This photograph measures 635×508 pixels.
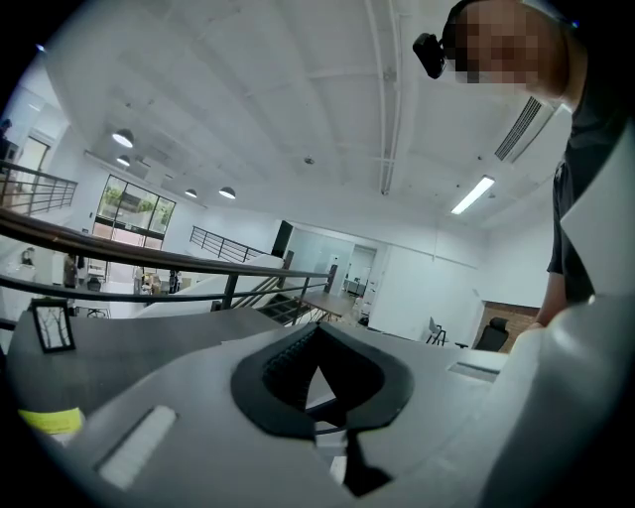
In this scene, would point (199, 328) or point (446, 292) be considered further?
point (446, 292)

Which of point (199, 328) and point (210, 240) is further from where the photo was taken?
point (210, 240)

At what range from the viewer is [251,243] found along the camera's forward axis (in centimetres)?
469.6

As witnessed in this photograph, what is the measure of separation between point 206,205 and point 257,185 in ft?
9.423

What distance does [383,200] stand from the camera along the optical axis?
11.529 feet

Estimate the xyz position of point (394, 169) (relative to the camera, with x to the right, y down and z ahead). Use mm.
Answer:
(1500, -1577, 2497)

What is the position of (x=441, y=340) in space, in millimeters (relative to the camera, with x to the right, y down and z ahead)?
(2405, 1749, 2139)

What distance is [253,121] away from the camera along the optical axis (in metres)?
2.429

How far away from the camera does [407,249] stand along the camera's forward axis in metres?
3.224

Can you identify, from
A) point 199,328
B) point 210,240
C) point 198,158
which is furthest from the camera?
point 210,240

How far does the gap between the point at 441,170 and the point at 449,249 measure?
1.838 meters

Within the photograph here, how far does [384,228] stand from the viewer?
3.444 metres

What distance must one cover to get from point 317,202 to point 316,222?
0.579 m

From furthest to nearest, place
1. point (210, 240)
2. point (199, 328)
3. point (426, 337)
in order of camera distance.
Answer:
point (210, 240) → point (426, 337) → point (199, 328)

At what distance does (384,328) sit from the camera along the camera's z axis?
10.408 feet

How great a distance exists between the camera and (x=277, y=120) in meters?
2.378

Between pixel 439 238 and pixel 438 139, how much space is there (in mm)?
2223

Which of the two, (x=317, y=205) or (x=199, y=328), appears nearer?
(x=199, y=328)

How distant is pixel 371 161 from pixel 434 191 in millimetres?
1569

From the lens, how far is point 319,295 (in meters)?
2.351

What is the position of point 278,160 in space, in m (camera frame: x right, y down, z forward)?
(-1.054, -2.492, 3.694)

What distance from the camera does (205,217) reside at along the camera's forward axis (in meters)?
5.681

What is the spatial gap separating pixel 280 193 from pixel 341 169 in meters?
2.099
